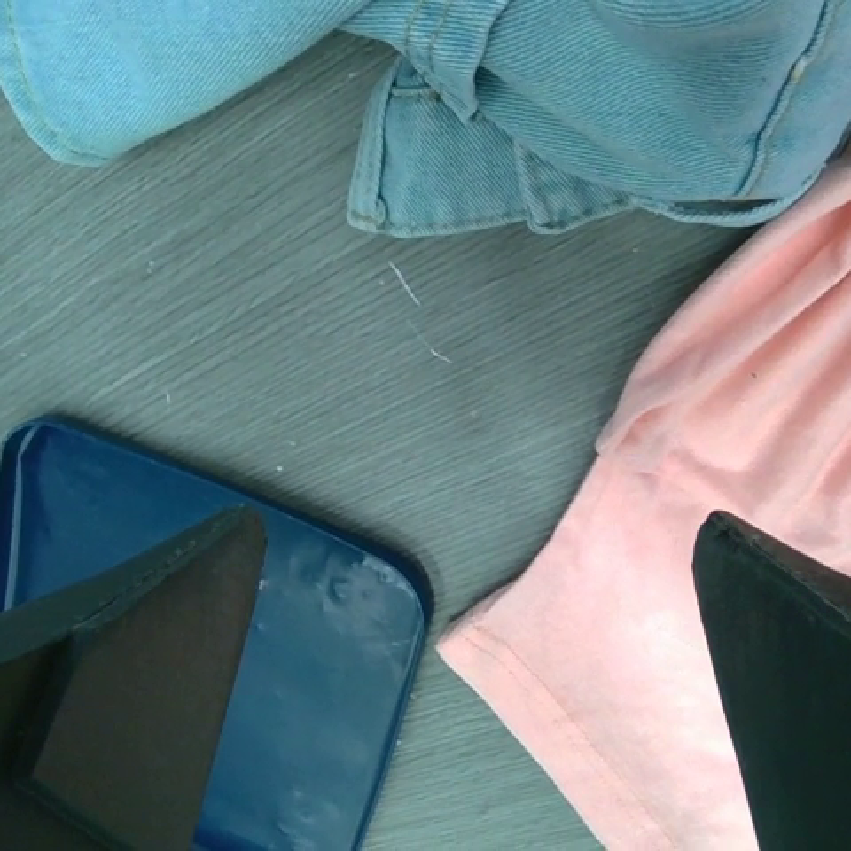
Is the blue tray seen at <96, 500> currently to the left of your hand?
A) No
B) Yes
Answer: B
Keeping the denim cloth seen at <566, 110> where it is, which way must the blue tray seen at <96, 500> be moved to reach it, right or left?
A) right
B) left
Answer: A
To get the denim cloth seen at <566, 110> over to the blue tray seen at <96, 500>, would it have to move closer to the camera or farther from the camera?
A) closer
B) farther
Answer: B
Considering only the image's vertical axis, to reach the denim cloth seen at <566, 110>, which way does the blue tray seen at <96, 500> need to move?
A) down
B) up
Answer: B
